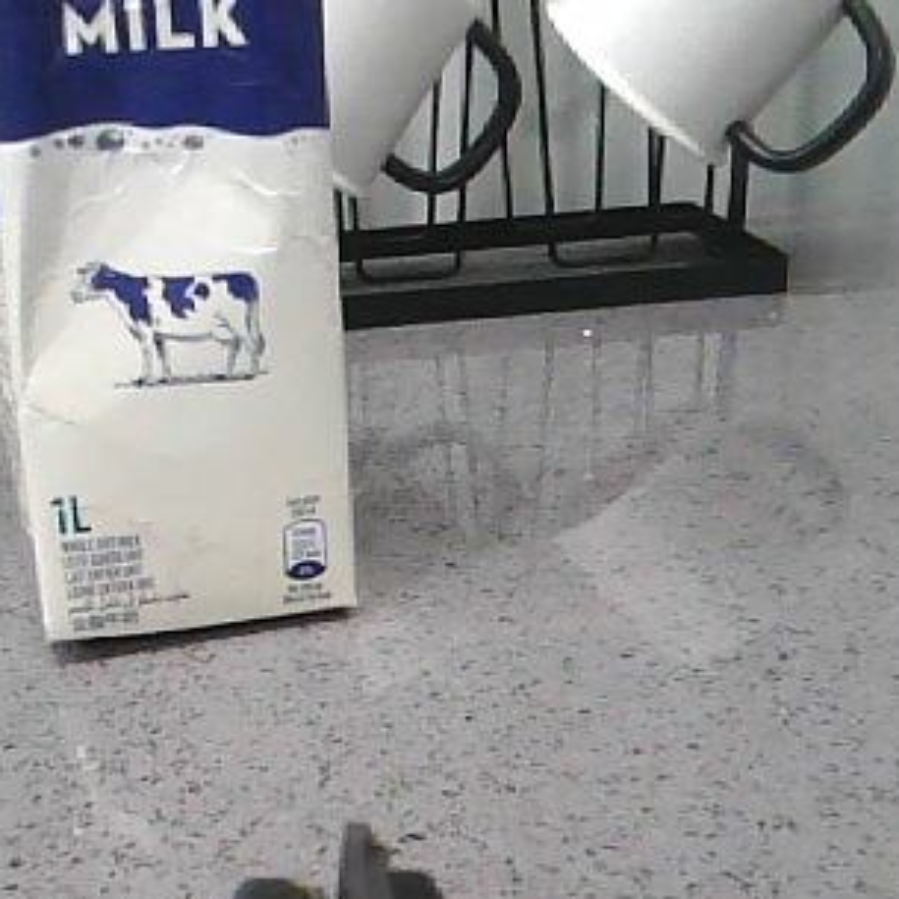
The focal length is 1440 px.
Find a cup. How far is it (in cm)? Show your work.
Position in the image: (694, 66)
Opposite edges: (605, 85), (891, 85)
Apparent span = 891 - 605 = 286 px
Physical span ~ 10.2 cm
Depth = focal length * physical span / apparent span = 1440 * 10.2 / 286 = 51.4 cm
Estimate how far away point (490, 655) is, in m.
0.32
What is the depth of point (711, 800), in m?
0.27
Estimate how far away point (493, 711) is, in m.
0.30
